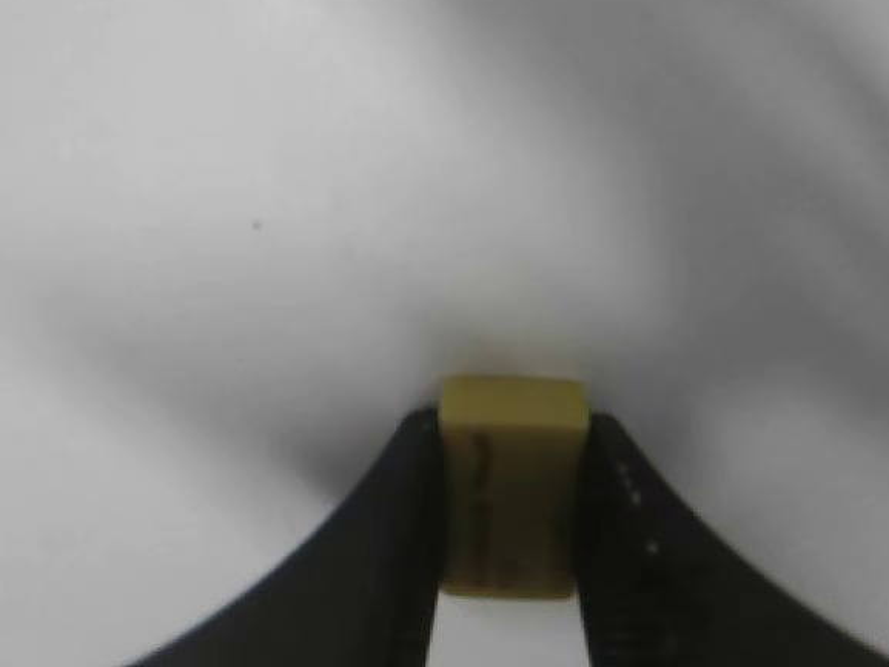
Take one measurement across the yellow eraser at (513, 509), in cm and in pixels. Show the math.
Actual size ~ 3.4 cm
Edge pixels: (513, 376), (513, 598)
Apparent size = 598 - 376 = 222 px
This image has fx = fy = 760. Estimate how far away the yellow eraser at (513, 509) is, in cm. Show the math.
Depth = focal length * actual size / apparent size = 760 * 3.4 / 222 = 11.6 cm
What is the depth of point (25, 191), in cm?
10.2
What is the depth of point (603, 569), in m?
0.097
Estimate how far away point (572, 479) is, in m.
0.108
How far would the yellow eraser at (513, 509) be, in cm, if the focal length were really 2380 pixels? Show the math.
Depth = focal length * actual size / apparent size = 2380 * 3.4 / 222 = 36.5 cm
